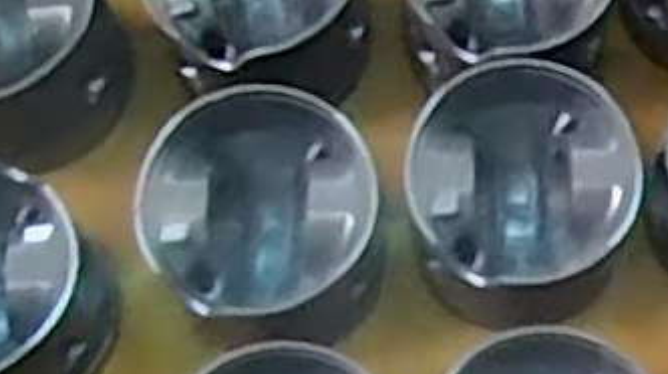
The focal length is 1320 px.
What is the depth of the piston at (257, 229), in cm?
51.7
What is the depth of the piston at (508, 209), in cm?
53.1
